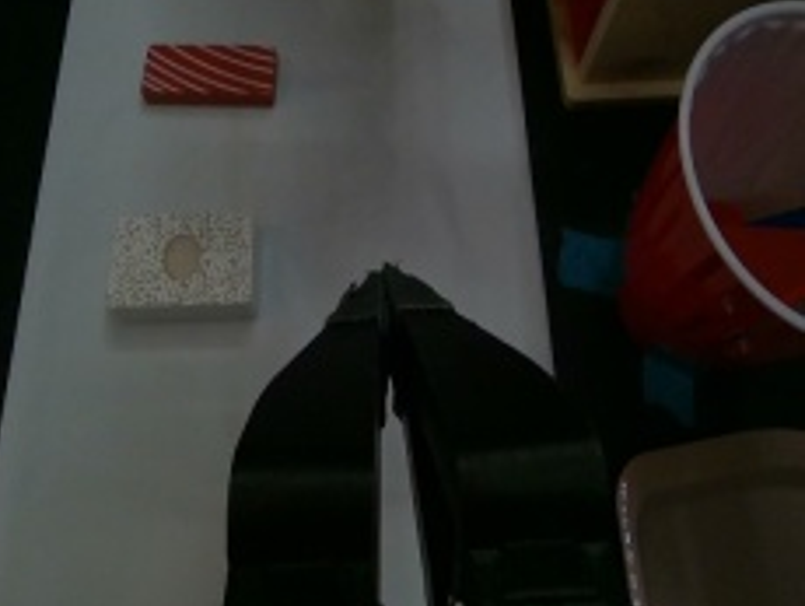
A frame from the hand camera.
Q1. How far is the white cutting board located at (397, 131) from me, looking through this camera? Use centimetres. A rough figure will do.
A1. I'd say 31cm.

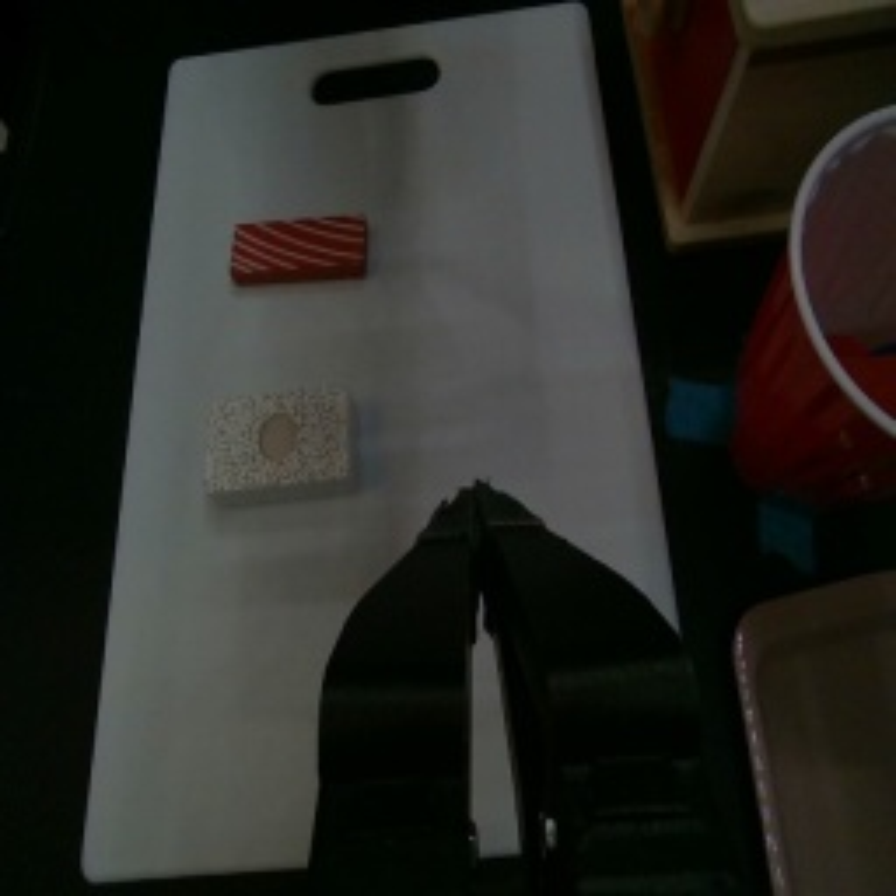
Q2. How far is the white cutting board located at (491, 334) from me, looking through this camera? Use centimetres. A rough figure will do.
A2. I'd say 29cm.

